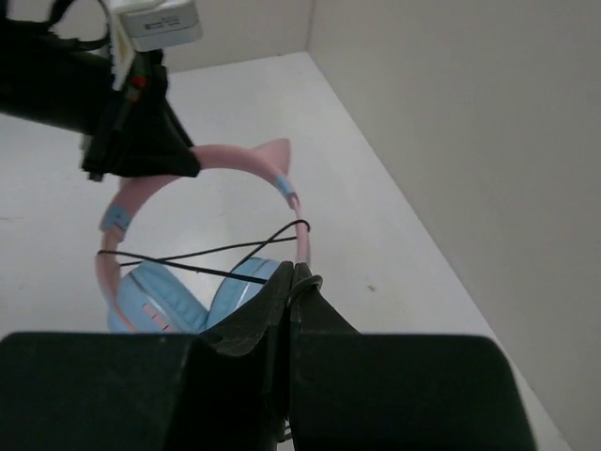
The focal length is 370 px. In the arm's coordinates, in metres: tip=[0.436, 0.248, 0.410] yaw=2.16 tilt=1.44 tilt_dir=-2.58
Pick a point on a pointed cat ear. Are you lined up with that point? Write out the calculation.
Pointed cat ear: pixel (274, 150)
Going straight down, the gripper lands at: (254, 397)
Offset right in the image ≈ -0.007 m, after correcting for the viewing angle (in raw pixels, the point is right of the landing spot)
Offset up in the image ≈ 0.173 m
Image right, in the arm's axes = (cos(yaw), sin(yaw)) = (cos(2.16), sin(2.16)) = (-0.556, 0.831)
Image up, in the arm's axes = (-sin(yaw), cos(yaw)) = (-0.831, -0.556)
Move = offset right × image right + offset up × image up = -0.007 × (-0.556, 0.831) + 0.173 × (-0.831, -0.556) = (-0.140, -0.102) m
Goal = tip + move = (0.436, 0.248) + (-0.140, -0.102) = (0.296, 0.146) m
Distance to move = √((-0.140)² + (-0.102)²) = 0.173 m
Lined up (within 0.02 m)? 0.173 ≥ 0.02, so no
